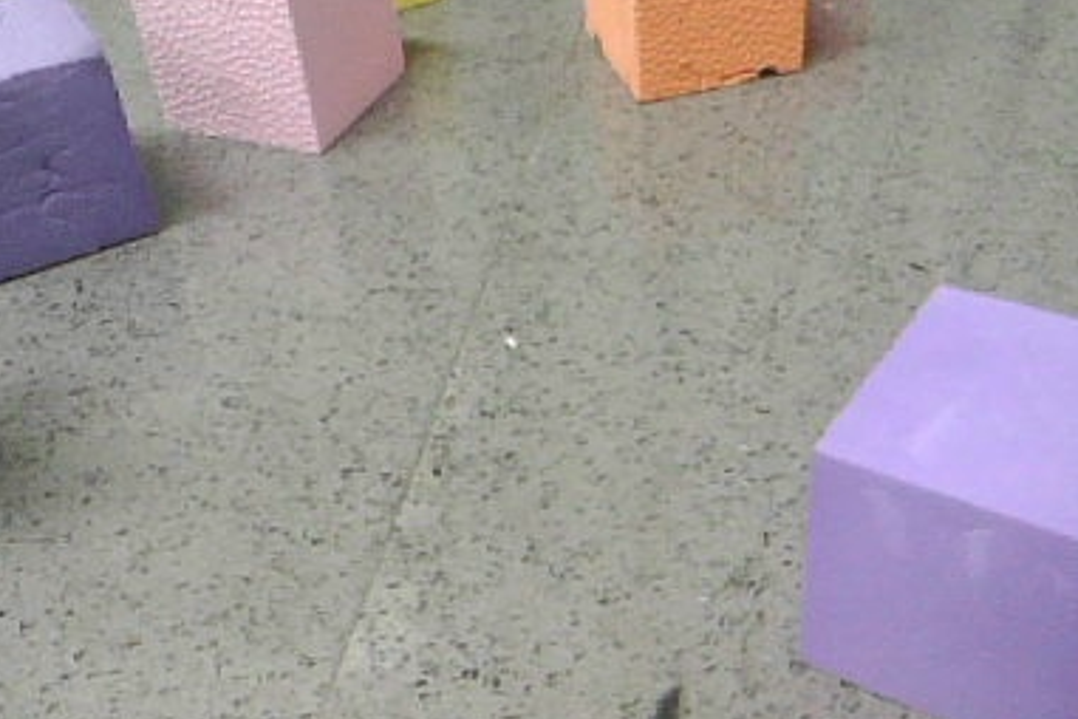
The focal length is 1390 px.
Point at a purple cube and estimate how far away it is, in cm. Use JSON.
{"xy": [1011, 468], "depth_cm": 24.5}
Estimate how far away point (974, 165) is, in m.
0.434
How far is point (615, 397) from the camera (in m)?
0.361
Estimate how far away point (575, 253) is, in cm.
41.1
